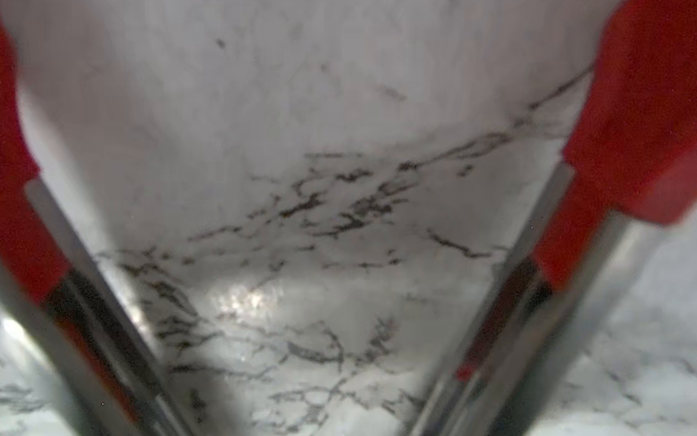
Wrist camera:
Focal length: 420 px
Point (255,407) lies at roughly 3.6 in from the camera.
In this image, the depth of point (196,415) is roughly 3.6 in.
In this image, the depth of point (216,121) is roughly 2.5 in.
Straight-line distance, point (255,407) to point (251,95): 2.5 in.
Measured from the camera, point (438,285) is 3.2 in away.
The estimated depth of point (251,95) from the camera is 2.5 in.
